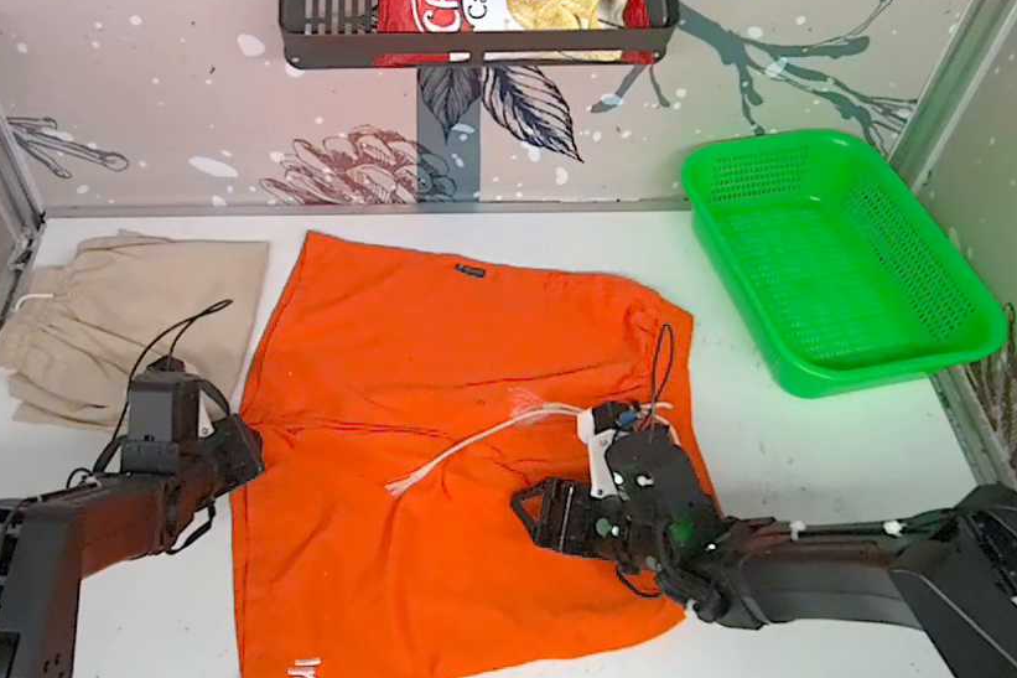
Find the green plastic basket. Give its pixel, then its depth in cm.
(803, 236), 120.1 cm
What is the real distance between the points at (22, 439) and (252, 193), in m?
0.445
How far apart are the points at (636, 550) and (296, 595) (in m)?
0.337
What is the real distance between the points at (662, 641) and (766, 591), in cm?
24.7
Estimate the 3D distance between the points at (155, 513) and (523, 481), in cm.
41.6
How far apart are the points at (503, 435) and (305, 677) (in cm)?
31.9
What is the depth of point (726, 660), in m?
0.854
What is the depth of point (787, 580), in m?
0.622
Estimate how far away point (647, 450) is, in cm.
74.9
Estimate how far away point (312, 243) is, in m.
1.182
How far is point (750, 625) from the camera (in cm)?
67.0
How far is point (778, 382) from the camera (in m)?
1.053
